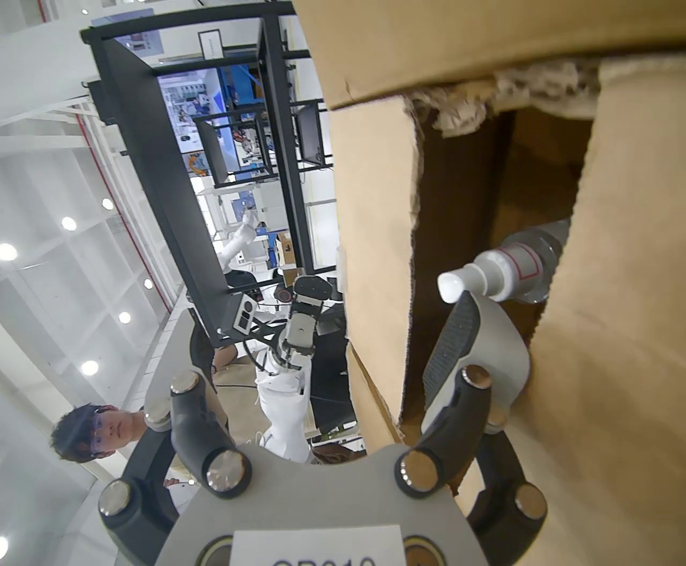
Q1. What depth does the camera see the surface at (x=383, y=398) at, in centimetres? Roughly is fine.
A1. 23 cm

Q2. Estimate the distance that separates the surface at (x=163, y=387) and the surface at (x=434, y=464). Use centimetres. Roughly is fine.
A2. 8 cm

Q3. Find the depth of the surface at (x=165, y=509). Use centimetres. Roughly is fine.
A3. 6 cm

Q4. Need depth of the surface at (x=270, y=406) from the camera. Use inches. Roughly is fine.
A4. 20 in

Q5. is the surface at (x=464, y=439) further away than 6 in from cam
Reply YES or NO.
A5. NO

